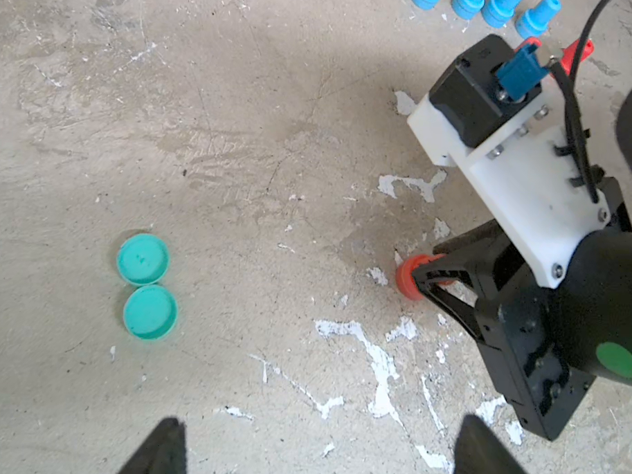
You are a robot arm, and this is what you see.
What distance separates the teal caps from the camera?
~9.9 inches.

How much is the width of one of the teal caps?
~1.0 inches.

